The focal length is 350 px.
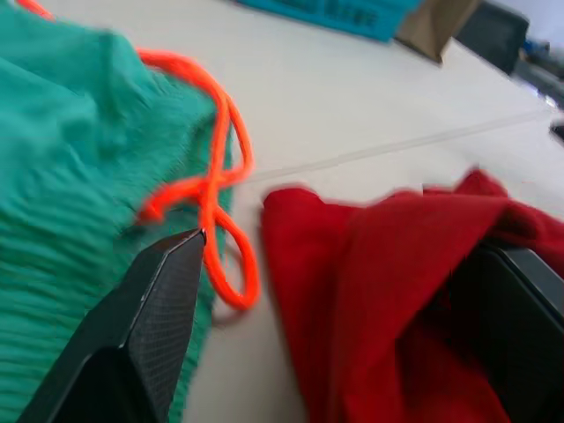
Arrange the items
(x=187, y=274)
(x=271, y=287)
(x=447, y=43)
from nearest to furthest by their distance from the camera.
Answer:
1. (x=187, y=274)
2. (x=271, y=287)
3. (x=447, y=43)

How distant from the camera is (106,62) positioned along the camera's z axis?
0.472 ft

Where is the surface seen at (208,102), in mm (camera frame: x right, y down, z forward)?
(-34, -51, 163)

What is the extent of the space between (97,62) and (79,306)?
10.8 cm

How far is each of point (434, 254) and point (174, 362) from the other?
0.060 m

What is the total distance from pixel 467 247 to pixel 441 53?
1.748ft

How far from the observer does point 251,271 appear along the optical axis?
0.137 m

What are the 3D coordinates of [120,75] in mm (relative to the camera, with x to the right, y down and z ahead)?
(-66, -56, 143)

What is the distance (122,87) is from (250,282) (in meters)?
0.094

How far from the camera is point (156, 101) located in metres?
0.147

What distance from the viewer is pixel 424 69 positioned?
482 mm

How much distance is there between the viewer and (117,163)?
0.111 meters

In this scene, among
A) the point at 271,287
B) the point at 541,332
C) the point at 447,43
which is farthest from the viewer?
the point at 447,43

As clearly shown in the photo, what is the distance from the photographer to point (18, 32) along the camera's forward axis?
0.150m

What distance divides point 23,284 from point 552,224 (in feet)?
0.406

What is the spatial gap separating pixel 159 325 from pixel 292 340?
2.78 inches

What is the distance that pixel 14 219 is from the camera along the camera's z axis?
84 mm

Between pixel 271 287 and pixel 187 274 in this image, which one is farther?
pixel 271 287

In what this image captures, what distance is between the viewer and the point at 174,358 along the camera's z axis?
7.3cm

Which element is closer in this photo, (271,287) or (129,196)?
(129,196)

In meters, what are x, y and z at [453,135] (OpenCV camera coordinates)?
(0.167, -0.073, 0.335)

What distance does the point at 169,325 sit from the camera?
0.231 feet

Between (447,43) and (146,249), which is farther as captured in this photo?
(447,43)
